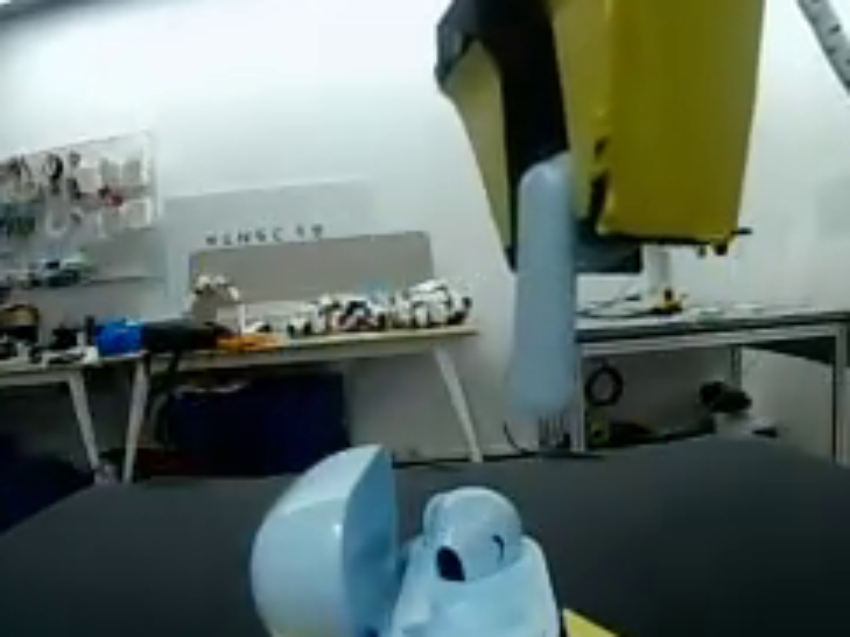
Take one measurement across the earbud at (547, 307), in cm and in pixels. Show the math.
Actual span ≈ 3.3 cm
Endpoints: (541, 425), (555, 156)
Span in the image = √((555 - 541)² + (425 - 156)²) = 269 px
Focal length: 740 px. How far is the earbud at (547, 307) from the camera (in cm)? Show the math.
Distance from the camera = focal length · actual span / span in the image = 740 · 3.3 / 269 = 9.1 cm
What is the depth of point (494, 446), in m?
3.07
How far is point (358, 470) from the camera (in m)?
0.10
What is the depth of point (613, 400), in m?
2.68
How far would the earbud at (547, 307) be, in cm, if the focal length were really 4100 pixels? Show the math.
Distance from the camera = focal length · actual span / span in the image = 4100 · 3.3 / 269 = 50.3 cm
